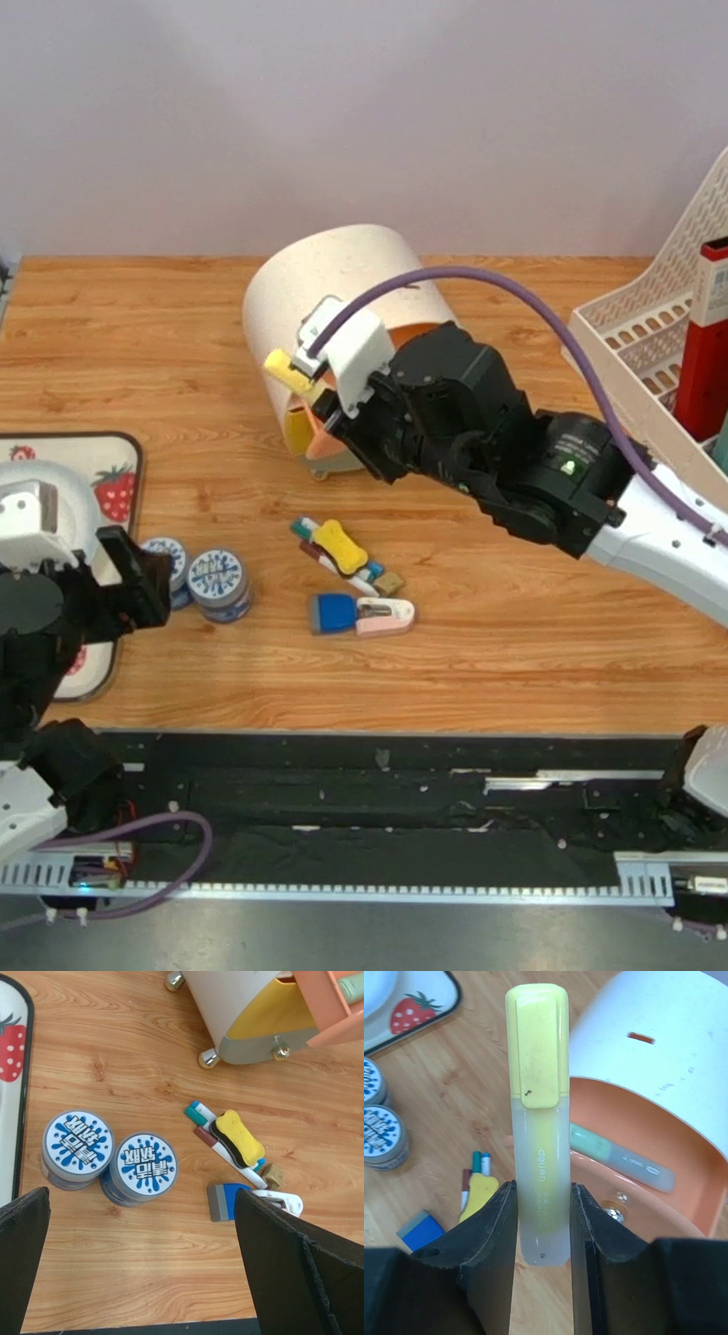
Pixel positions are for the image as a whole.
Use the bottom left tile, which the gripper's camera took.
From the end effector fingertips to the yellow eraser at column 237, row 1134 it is 27.8cm.
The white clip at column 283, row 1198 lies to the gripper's right.
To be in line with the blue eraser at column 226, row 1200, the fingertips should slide 9.5cm to the right.
